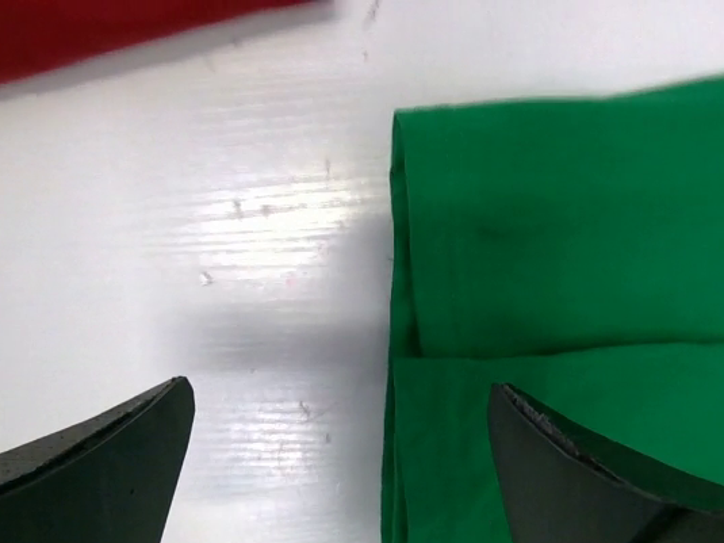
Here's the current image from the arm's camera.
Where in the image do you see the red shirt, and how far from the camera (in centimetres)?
column 64, row 41, 17.8 centimeters
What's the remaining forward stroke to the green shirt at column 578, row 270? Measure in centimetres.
Depth-wise, along the approach, the green shirt at column 578, row 270 lies in front of the fingers by 6.5 centimeters.
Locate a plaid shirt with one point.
This photo doesn't show any plaid shirt.
